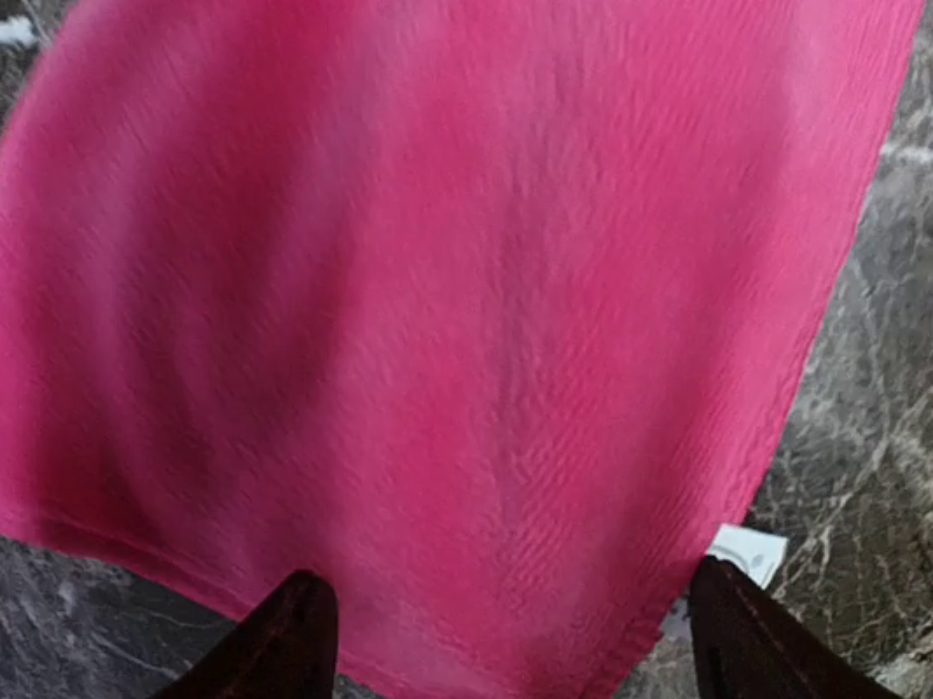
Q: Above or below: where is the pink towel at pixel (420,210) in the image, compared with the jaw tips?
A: above
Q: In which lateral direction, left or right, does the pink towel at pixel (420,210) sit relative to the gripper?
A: left
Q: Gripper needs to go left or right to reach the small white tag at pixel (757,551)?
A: right
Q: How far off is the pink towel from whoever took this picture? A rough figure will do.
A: 9 cm
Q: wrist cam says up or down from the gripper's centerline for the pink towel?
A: up
